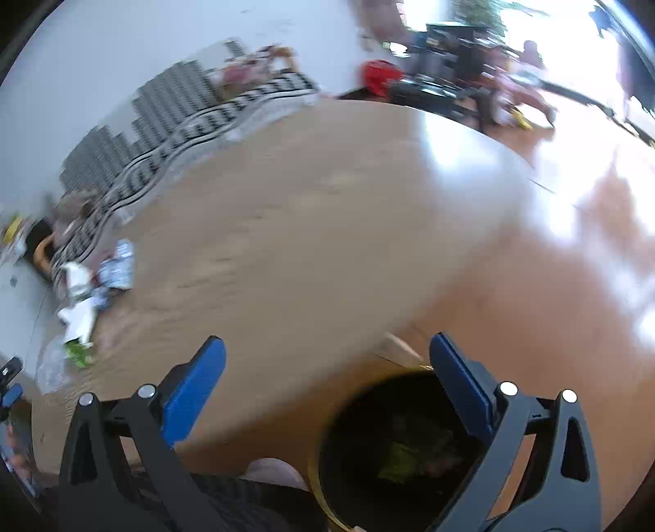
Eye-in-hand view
<question>What depth would a depth sensor at the camera report for the spot at (342, 156) (meters)? Return JSON.</question>
<answer>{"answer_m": 0.276}</answer>
<question>Would you say the spot at (196, 285) or the spot at (379, 235) is farther from the camera? Return JSON.</question>
<answer>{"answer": "spot at (196, 285)"}</answer>
<question>I need the actual distance from the spot at (342, 156) to the spot at (401, 170), not the on-screen one. Measure in meters. Return JSON.</question>
<answer>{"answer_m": 0.084}</answer>
<question>how far away is the spot at (332, 173) from the camera in this shot
Measure in meters. Return JSON.</question>
<answer>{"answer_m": 0.256}</answer>
<question>Distance of the spot at (401, 170) from the lens (meters)? Return JSON.</question>
<answer>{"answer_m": 0.225}</answer>
<question>Which would the camera see as farther away: the spot at (207, 308) or the spot at (440, 147)? Return JSON.</question>
<answer>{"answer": "spot at (440, 147)"}</answer>
